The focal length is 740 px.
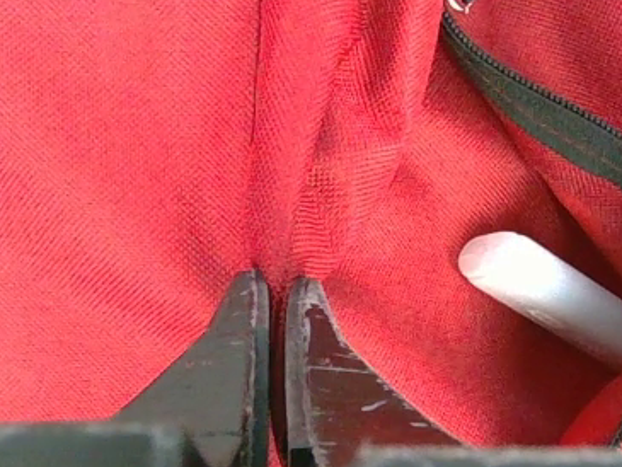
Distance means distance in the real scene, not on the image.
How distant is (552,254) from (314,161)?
0.087 meters

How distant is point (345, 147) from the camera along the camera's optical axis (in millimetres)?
152

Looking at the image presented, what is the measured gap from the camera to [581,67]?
0.653 feet

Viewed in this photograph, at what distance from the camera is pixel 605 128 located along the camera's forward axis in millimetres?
181

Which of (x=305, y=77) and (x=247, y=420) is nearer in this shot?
(x=247, y=420)

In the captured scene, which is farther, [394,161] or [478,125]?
[478,125]

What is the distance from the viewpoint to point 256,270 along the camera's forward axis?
0.145 meters

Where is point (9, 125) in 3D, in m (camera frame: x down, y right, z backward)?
(-0.025, -0.070, -0.167)

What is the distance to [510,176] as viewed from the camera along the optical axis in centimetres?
20.4

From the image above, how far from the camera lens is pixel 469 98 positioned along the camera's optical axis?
0.196 metres

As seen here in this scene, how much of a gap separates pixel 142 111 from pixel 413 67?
2.42 inches

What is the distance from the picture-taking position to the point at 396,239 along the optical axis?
0.634ft

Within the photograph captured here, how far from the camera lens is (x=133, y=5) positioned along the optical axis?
16.0cm

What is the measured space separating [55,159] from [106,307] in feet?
0.124

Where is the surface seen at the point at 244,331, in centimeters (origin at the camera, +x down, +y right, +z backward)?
(1.4, -1.0, -11.0)

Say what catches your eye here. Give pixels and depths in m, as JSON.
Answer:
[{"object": "black zipper", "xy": [600, 152], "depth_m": 0.186}]

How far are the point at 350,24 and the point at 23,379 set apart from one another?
12.0 centimetres
